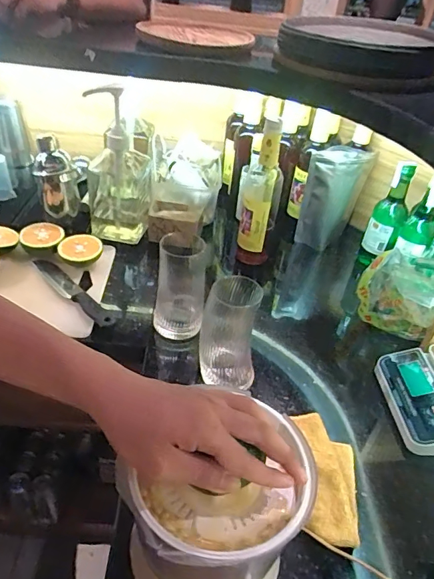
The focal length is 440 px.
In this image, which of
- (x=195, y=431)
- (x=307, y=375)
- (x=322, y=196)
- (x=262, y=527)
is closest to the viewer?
(x=195, y=431)

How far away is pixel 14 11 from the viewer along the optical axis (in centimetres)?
76.5

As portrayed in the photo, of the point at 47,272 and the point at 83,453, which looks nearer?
the point at 47,272

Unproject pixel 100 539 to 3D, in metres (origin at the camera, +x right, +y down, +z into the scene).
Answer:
(-0.299, 0.641, 1.111)

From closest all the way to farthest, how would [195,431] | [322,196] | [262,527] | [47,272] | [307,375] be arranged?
[195,431]
[262,527]
[47,272]
[322,196]
[307,375]

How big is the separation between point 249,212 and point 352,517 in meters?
0.512

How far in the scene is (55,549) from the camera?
110.6 centimetres

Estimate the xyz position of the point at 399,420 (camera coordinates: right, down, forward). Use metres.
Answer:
(0.245, 0.176, 0.592)

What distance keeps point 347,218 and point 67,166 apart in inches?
22.26

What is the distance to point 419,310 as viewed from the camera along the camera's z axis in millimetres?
638

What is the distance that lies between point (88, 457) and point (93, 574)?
280mm

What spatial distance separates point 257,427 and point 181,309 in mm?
402

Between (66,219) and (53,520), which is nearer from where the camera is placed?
(66,219)

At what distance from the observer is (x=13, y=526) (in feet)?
3.559

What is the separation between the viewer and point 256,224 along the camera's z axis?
2.642 ft

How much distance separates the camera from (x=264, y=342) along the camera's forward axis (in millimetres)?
1092

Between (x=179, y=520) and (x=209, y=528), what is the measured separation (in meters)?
0.024

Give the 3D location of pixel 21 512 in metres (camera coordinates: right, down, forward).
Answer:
(-0.476, 0.541, 1.050)

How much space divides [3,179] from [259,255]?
0.558 metres

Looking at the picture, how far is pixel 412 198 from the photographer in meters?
0.863

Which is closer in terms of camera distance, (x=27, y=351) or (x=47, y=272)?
(x=27, y=351)

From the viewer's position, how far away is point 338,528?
0.464 meters

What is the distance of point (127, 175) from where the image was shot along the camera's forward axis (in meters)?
0.818
